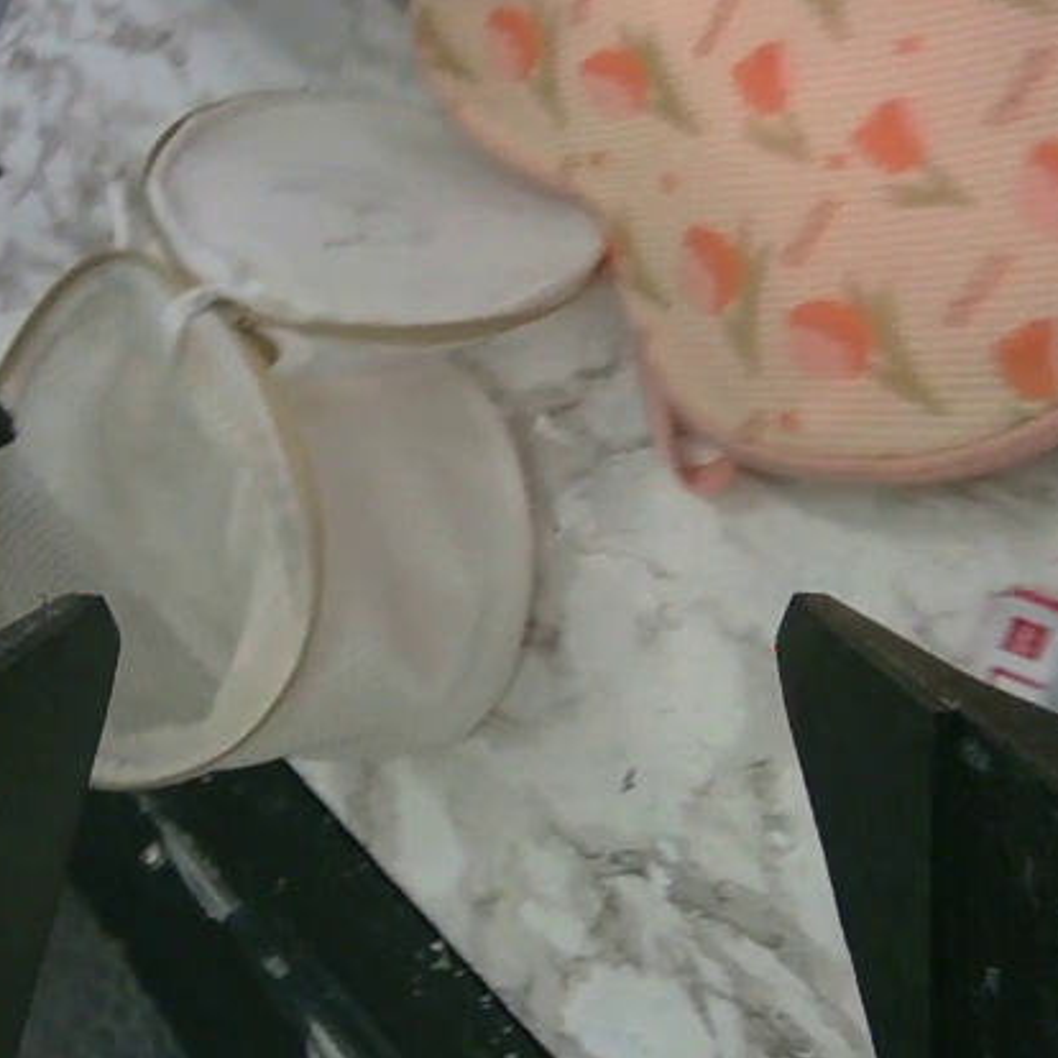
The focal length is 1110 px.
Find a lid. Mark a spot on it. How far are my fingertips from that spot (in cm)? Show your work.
Where the fingertips would meet: at (440, 612), depth: about 14.9 cm
Lid: at (343, 218), depth: about 36.9 cm
Ahead = object depth - fingertip depth = 36.9 - 14.9 = 22.0 cm
Right of the fingertips: about -4.2 cm
Down from the fingertips: about -10.4 cm
Distance = sqrt(ahead^2 + right^2 + down^2) = sqrt(22.0^2 + (-4.2)^2 + (-10.4)^2) = 24.7 cm
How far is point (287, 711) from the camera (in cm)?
32.0
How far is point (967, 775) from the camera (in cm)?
9.1
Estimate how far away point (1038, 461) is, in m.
0.32
